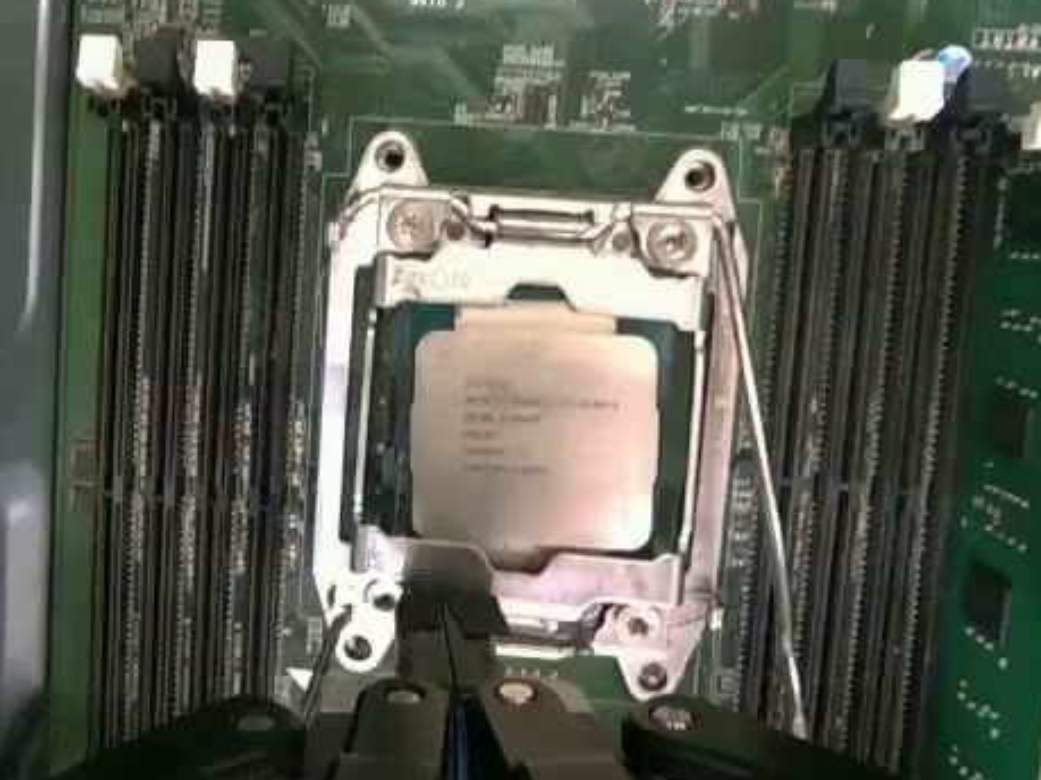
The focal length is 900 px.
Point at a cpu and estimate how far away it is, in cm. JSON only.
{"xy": [536, 434], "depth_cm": 16.3}
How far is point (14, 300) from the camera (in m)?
0.17
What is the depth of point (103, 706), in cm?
18.2
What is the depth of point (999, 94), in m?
0.14
